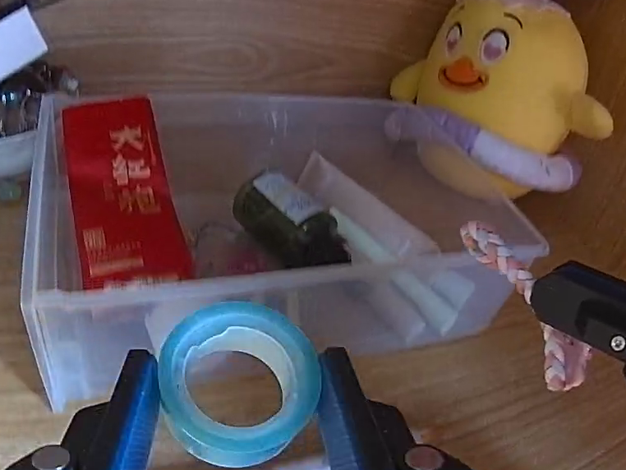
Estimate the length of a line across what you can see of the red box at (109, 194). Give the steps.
Real size ≈ 5.5 cm
Edge pixels: (70, 201), (169, 185)
Size in pixels = √((169 - 70)² + (201 - 185)²) = 100 px
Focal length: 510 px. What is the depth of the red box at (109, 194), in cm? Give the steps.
Distance = focal length · real size / size in pixels = 510 · 5.5 / 100 = 28.1 cm
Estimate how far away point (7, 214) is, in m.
0.31
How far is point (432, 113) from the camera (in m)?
0.35
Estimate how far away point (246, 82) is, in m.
0.42
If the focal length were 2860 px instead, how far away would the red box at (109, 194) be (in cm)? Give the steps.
Distance = focal length · real size / size in pixels = 2860 · 5.5 / 100 = 157.3 cm
